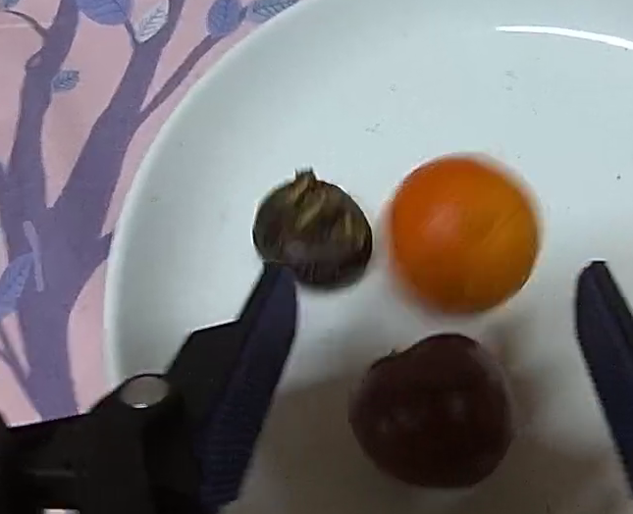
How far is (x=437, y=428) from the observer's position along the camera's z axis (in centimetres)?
12.7

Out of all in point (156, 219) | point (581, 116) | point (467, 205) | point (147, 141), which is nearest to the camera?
point (467, 205)

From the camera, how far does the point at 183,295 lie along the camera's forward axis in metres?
0.175

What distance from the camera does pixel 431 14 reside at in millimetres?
210

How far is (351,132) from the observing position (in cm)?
20.4

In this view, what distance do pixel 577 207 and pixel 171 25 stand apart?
18.9cm

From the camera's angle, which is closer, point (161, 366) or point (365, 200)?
point (161, 366)

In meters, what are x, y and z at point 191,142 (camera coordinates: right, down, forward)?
(-0.040, -0.035, 0.187)

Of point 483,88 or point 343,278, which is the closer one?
point 343,278

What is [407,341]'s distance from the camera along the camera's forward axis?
17.5 cm

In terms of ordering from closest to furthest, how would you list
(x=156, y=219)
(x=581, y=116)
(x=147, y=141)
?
(x=156, y=219) < (x=581, y=116) < (x=147, y=141)

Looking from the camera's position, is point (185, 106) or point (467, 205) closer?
point (467, 205)

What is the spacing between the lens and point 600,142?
19.5 centimetres

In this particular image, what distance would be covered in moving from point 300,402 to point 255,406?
0.074 metres

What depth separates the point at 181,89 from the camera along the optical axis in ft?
0.772

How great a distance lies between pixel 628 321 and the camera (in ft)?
0.307

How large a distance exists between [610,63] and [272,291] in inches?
6.65

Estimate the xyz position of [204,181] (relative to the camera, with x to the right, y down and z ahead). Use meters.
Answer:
(-0.035, -0.022, 0.188)

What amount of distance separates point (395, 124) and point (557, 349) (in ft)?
0.311

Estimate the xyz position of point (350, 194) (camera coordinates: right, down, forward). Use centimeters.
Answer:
(1.1, -2.0, 19.7)

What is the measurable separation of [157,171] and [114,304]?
0.044 meters

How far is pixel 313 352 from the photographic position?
0.580 feet

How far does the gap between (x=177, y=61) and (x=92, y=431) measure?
0.642 ft
